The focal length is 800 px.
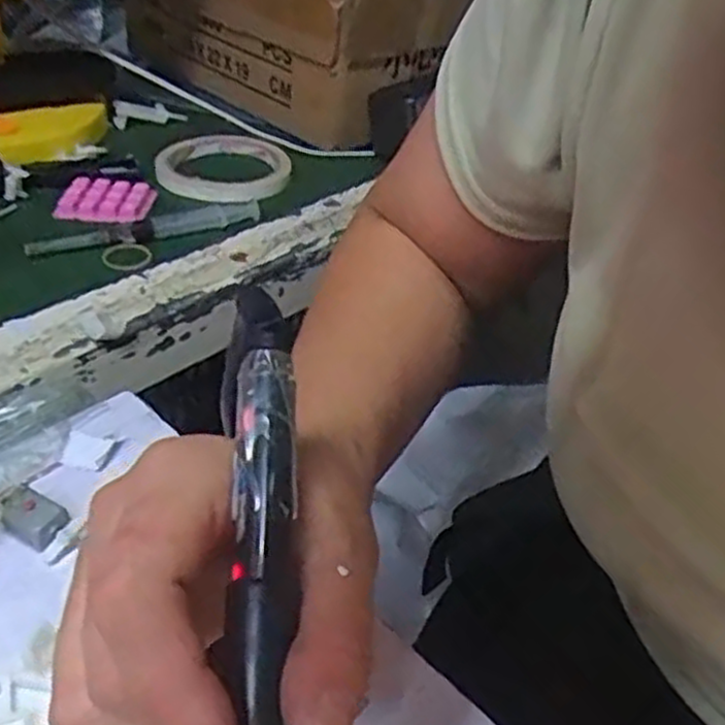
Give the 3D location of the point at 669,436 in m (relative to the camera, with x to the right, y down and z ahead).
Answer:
(0.101, 0.025, 0.264)

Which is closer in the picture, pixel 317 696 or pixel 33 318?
pixel 317 696

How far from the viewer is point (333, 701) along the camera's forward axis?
0.172 metres

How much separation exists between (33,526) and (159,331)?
0.152 meters

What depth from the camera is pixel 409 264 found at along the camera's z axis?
38.4 centimetres

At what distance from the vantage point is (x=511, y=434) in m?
0.763

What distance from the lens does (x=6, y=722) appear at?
0.274 metres

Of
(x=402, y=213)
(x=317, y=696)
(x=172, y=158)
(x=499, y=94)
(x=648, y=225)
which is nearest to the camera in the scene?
(x=317, y=696)

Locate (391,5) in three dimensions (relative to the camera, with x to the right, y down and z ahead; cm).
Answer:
(2.1, -26.4, 60.0)

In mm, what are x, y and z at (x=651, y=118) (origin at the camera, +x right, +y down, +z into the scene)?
(92, -78, 256)

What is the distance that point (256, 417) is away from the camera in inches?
8.11

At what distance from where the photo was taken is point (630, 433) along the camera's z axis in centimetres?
27.4

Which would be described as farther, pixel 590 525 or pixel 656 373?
pixel 590 525

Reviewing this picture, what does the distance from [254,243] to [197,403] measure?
0.357 feet

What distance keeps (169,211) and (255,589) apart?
408 millimetres

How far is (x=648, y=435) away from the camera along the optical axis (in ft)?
0.883

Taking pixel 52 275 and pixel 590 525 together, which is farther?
pixel 52 275

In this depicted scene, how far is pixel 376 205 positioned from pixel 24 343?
196 mm

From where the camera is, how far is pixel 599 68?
0.259 m

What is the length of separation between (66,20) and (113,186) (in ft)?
1.092

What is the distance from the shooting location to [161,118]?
27.71 inches

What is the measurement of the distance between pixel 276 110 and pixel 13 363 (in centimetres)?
34.8

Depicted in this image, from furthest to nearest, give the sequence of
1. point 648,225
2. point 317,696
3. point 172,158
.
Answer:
point 172,158 > point 648,225 > point 317,696
